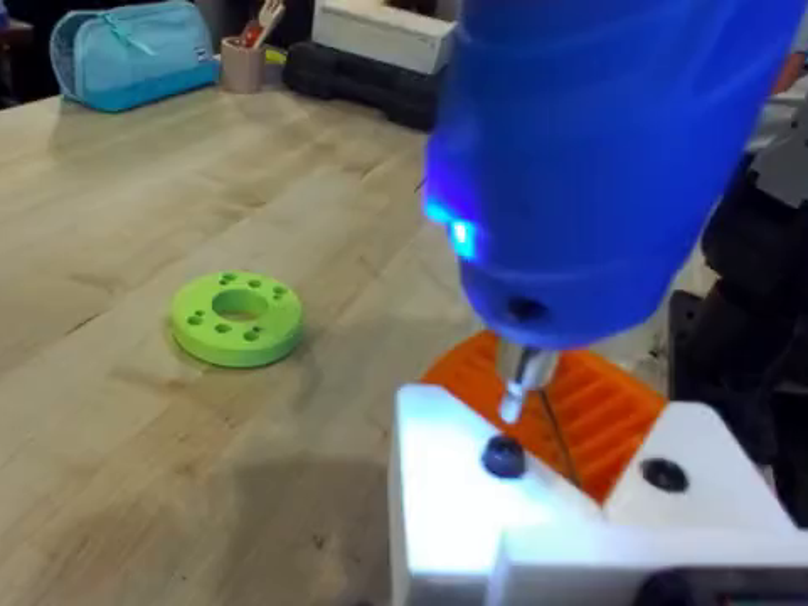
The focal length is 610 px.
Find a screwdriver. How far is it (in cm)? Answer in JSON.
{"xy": [601, 152], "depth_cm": 9.6}
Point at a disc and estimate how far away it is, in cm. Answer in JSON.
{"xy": [236, 317], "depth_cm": 43.3}
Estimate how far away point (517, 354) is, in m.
0.130
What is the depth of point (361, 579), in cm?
29.4
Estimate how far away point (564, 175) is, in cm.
10.0
